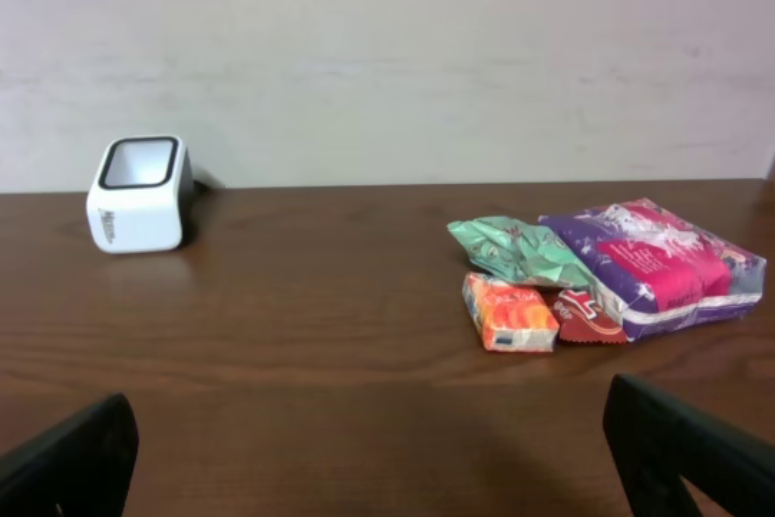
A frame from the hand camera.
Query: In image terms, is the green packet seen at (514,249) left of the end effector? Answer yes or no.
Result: No
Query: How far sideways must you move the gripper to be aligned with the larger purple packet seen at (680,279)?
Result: Right 231 millimeters
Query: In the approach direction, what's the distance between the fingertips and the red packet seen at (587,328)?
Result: Approximately 215 millimeters
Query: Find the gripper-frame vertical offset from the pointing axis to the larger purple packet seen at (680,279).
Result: Down 82 millimeters
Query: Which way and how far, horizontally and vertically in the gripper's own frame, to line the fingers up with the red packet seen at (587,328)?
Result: Right 165 millimeters, then down 116 millimeters
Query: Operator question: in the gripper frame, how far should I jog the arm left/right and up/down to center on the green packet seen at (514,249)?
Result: Right 124 millimeters, then down 80 millimeters
